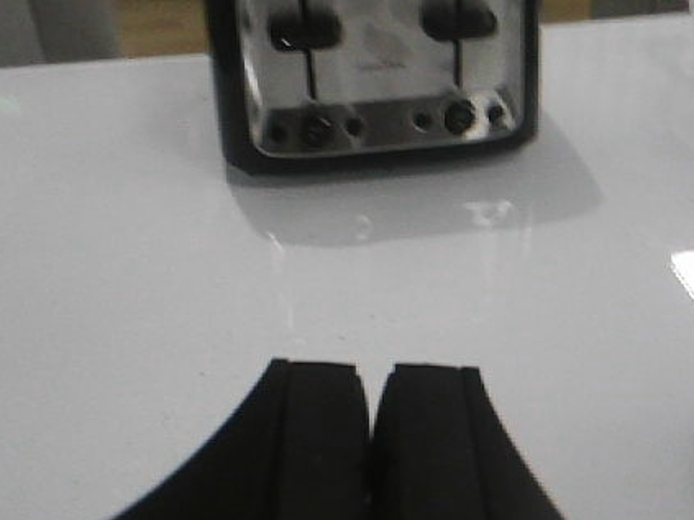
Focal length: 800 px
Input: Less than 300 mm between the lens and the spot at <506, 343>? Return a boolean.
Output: False
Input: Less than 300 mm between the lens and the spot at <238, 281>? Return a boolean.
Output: False
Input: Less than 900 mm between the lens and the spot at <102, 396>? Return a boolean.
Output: True
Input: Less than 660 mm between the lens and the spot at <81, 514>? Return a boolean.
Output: True
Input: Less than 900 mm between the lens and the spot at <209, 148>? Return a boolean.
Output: True
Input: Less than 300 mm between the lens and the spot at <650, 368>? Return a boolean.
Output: False
